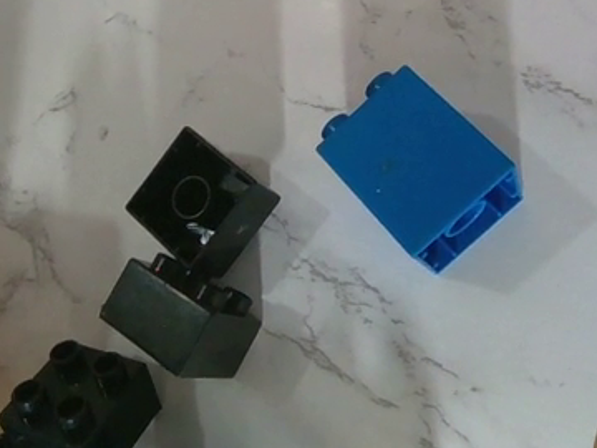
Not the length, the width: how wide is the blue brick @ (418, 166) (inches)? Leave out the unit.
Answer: 1.3
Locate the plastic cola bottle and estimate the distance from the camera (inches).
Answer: not in frame
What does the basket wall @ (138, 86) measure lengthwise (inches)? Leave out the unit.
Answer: not in frame
